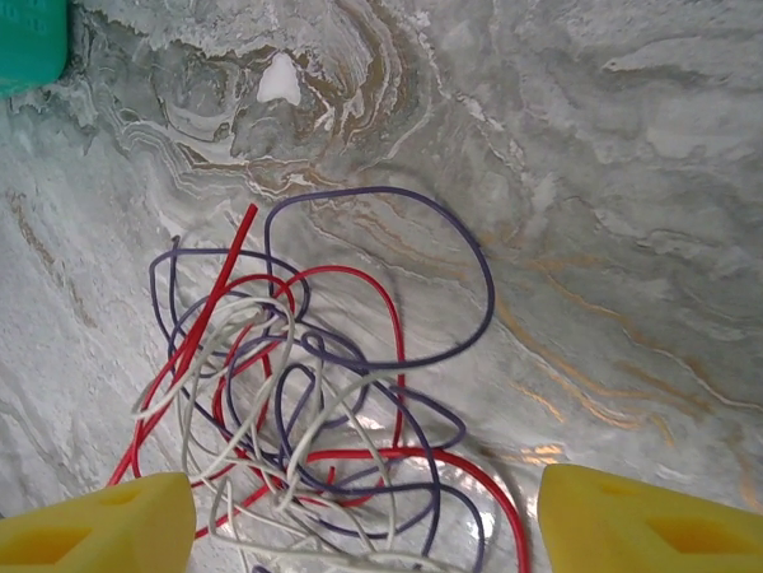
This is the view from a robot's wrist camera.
how far is the teal basket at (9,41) off the gripper centerline, left or right?
A) left: 16cm
B) right: 16cm
A) left: 16cm
Along the tool's pointing axis, how far past the tip is the teal basket?
A) 18cm
B) 26cm
A) 18cm
Along the gripper frame's vertical axis, how far is the teal basket from where the gripper points?
A) down: 8cm
B) up: 8cm
B) up: 8cm
